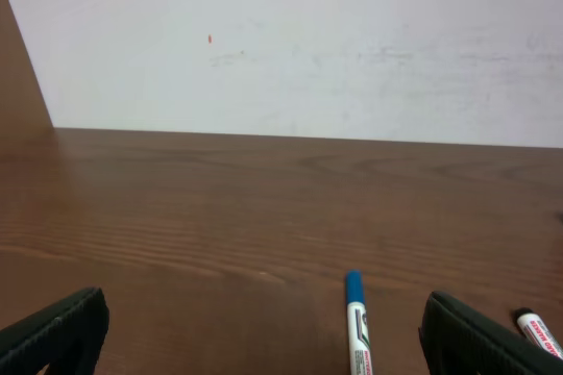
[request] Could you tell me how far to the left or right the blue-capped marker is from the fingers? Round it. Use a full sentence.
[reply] The left/right displacement of the blue-capped marker relative to the tool tip is 8 centimeters to the right.
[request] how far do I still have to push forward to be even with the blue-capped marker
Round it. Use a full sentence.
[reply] The forward offset of the blue-capped marker from the gripper's fingertips along the tool axis is 12 centimeters.
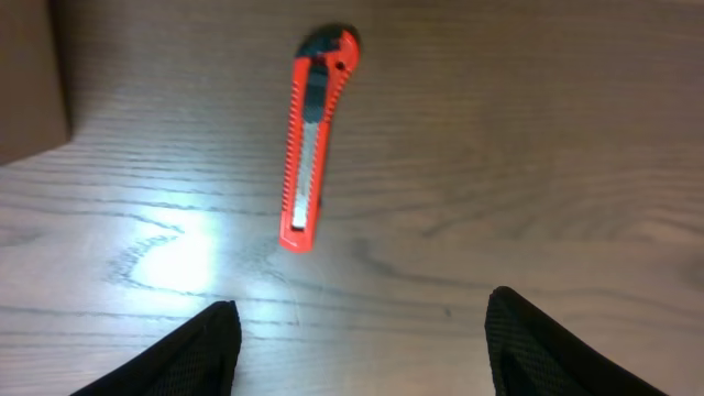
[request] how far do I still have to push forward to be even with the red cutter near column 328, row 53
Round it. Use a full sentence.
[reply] The forward offset of the red cutter from the gripper's fingertips along the tool axis is 15 centimeters.
